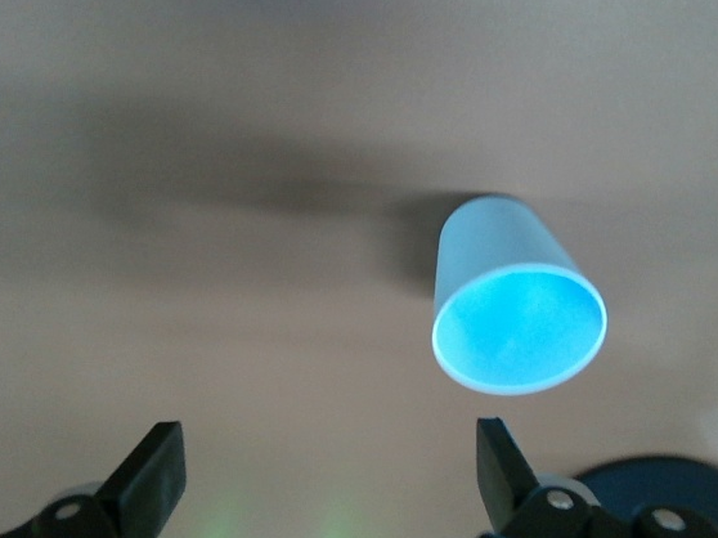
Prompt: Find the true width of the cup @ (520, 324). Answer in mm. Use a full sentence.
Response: To fit around the cup @ (520, 324), the fingers should spread 73 millimeters.

